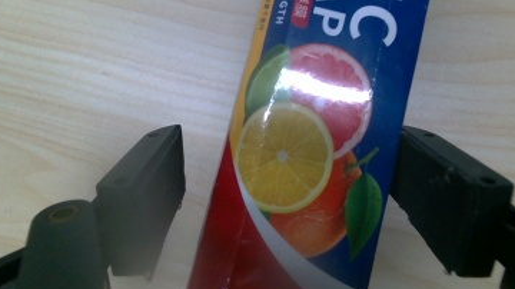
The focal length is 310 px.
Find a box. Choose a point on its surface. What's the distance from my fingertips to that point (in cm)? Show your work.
Where the fingertips would meet: pixel (283, 143), depth ≈ 11.2 cm
Box: pixel (293, 222), depth ≈ 8.9 cm
Forward = object depth - fingertip depth = 8.9 - 11.2 = -2.3 cm
Right of the fingertips ≈ 0.1 cm
Down from the fingertips ≈ 2.1 cm
Distance = √(forward² + right² + down²) = √((-2.3)² + 0.1² + 2.1²) = 3.1 cm
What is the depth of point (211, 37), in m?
0.149
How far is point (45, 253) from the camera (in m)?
0.053
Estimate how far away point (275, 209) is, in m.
0.089
